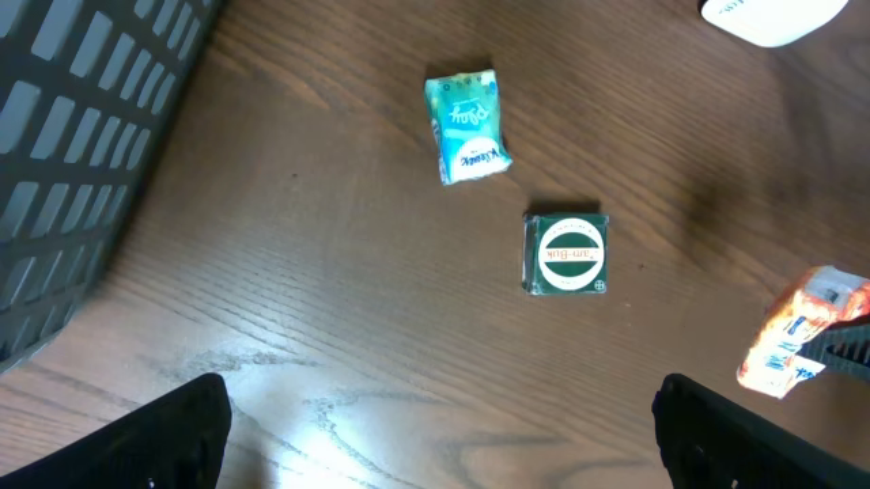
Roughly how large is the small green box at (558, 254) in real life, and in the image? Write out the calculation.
True size ≈ 6.7 cm
Endpoints: (524, 254), (606, 254)
Apparent size = 606 − 524 = 82 px
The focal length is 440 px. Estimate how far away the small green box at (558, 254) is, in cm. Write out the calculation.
Distance from the camera = focal length × true size / apparent size = 440 × 6.7 / 82 = 36.0 cm
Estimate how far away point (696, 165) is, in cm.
38.8
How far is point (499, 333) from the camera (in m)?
0.36
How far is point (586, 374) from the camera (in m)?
0.38
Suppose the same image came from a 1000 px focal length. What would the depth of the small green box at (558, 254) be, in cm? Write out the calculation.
Distance from the camera = focal length × true size / apparent size = 1000 × 6.7 / 82 = 81.7 cm
